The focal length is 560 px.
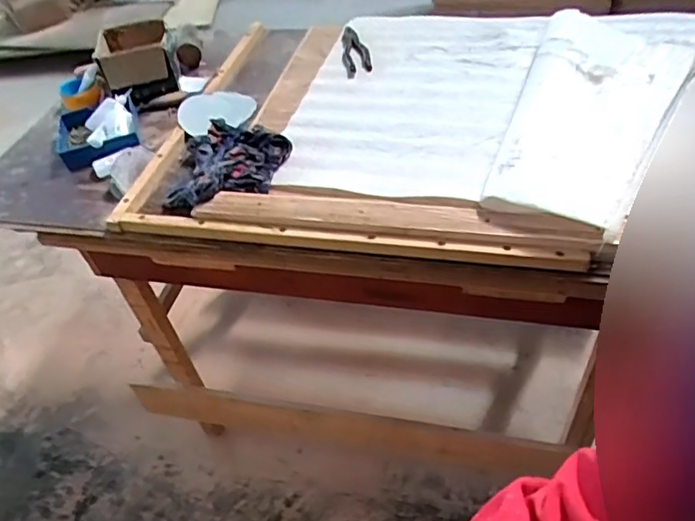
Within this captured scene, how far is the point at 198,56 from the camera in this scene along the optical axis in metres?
1.207

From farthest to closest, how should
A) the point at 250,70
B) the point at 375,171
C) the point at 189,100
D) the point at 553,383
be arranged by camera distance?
the point at 553,383, the point at 250,70, the point at 189,100, the point at 375,171

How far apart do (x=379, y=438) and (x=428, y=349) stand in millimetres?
416

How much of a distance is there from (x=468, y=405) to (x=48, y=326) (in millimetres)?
1292

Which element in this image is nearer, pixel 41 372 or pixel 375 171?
pixel 375 171

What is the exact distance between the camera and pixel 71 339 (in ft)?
5.643

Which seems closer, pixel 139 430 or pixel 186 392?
pixel 186 392

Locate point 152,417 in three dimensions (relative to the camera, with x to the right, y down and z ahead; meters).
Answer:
(-0.516, 0.416, 1.487)

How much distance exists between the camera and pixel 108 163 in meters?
0.967

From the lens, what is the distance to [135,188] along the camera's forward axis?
3.047 ft

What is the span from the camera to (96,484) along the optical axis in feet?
4.603

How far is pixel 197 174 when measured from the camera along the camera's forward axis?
3.014ft

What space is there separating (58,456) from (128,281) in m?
0.710

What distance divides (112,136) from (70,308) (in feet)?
3.163

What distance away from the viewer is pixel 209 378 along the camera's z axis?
1557mm

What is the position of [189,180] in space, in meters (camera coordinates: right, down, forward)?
(-0.254, -0.128, 0.901)

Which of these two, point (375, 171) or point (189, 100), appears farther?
point (189, 100)

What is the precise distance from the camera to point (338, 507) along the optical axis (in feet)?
4.328

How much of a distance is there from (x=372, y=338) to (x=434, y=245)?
34.00 inches

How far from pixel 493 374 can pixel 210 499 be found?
79.0 cm

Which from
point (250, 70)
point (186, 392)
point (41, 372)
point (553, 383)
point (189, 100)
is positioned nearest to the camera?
point (189, 100)

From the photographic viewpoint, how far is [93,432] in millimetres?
1510

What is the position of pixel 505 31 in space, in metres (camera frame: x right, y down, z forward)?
(0.305, -0.442, 1.085)
